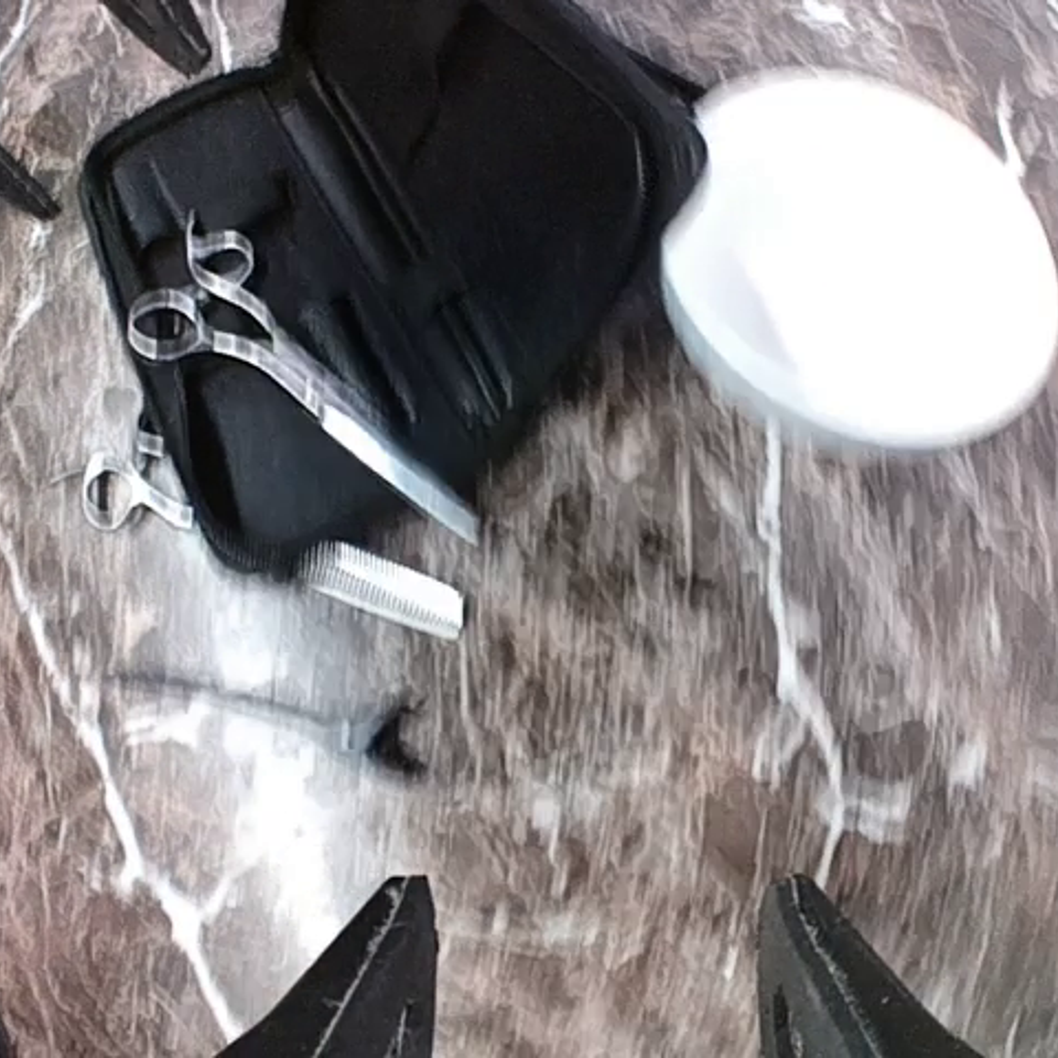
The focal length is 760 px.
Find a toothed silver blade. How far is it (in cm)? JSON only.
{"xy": [358, 578], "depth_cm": 23.0}
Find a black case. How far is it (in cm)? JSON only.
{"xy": [450, 177], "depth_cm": 21.6}
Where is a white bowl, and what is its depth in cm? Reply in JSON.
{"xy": [862, 285], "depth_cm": 18.1}
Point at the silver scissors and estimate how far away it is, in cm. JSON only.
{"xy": [342, 413], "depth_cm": 22.9}
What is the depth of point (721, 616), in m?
0.229
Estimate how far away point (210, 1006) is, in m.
0.200
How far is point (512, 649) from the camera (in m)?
0.226
